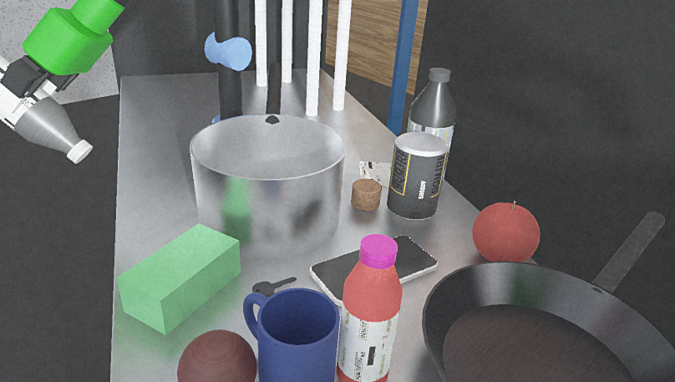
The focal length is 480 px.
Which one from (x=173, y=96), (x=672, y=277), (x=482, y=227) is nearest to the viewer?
(x=482, y=227)

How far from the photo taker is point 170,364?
0.456 meters

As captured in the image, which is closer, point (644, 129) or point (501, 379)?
point (501, 379)

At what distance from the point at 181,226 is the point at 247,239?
12.1cm

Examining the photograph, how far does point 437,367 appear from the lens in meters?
0.419

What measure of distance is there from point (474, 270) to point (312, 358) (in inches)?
9.35

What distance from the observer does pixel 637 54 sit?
805mm

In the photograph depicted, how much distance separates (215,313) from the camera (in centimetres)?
51.8

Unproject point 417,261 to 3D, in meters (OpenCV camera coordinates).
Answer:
(0.100, 0.088, 0.605)

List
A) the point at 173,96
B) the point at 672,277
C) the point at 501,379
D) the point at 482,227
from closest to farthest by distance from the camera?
the point at 501,379
the point at 482,227
the point at 672,277
the point at 173,96

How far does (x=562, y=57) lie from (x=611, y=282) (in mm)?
570

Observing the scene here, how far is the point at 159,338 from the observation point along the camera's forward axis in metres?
0.483

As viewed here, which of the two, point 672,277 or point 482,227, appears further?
point 672,277

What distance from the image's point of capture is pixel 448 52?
1.310 m

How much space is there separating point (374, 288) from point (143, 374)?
23.5cm

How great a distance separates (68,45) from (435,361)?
50.8 centimetres

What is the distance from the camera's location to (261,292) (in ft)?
1.791

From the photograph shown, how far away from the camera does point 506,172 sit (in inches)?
45.12

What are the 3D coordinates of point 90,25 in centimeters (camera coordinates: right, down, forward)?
(-28.7, -19.2, 56.1)

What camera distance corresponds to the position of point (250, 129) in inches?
28.01

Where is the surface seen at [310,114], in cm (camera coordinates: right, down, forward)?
(-5.7, -16.2, 102.1)

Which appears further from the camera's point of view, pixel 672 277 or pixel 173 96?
pixel 173 96

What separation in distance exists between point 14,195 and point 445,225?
7.898 ft
